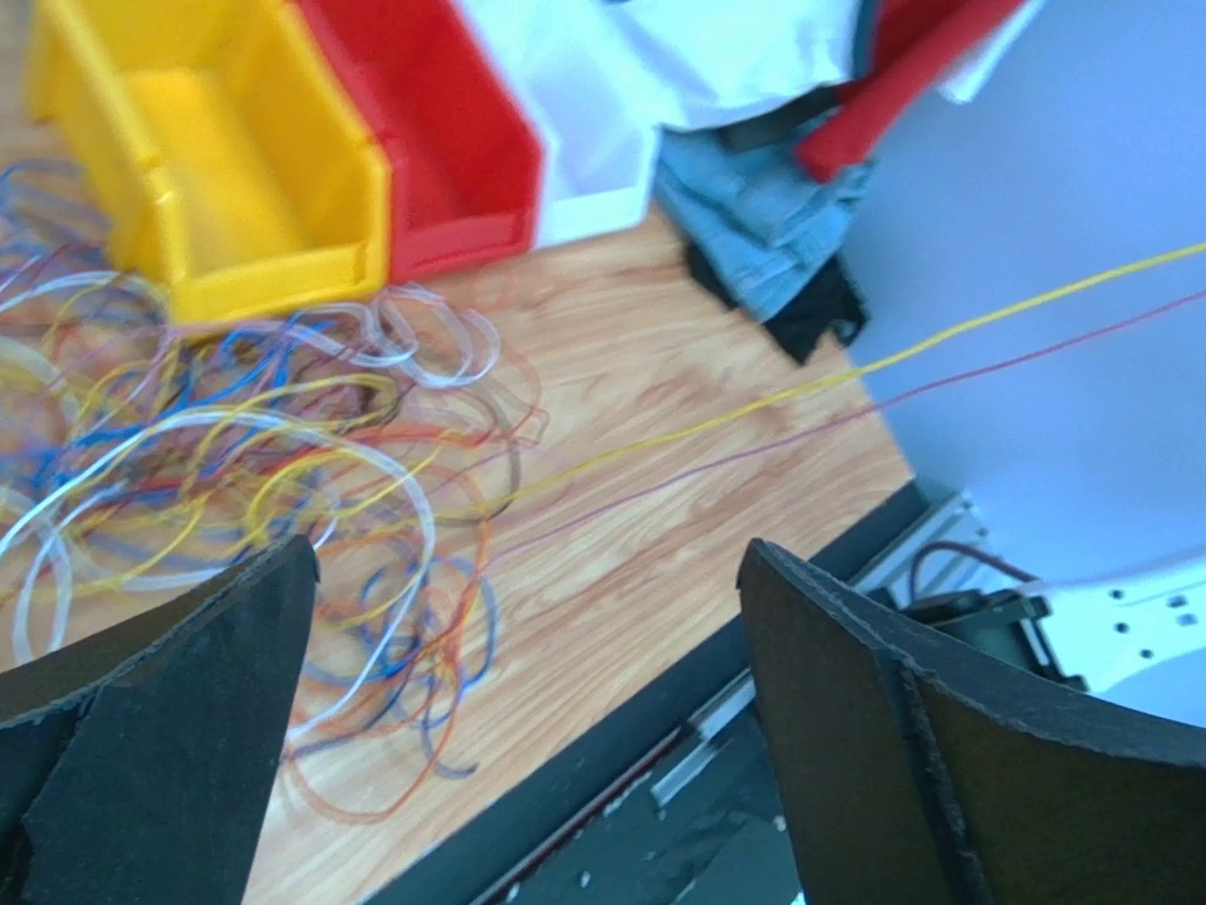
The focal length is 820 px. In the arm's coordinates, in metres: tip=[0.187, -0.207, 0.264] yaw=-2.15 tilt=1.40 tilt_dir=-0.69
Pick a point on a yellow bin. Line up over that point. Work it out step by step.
Yellow bin: pixel (186, 89)
Where the gripper would land: (194, 747)
Gap right in the picture ≈ -0.076 m
Gap up in the picture ≈ 0.340 m
Picture right, in the arm's axes = (cos(yaw), sin(yaw)) = (cos(-2.15), sin(-2.15)) = (-0.547, -0.837)
Picture up, in the arm's axes = (-sin(yaw), cos(yaw)) = (0.837, -0.547)
Move = gap right × picture right + gap up × picture up = -0.076 × (-0.547, -0.837) + 0.340 × (0.837, -0.547) = (0.326, -0.122) m
New position = tip + move = (0.187, -0.207) + (0.326, -0.122) = (0.513, -0.329) m
Distance to move = √(0.326² + (-0.122)²) = 0.348 m
Already lined up (within 0.02 m)? 0.348 ≥ 0.02, so no
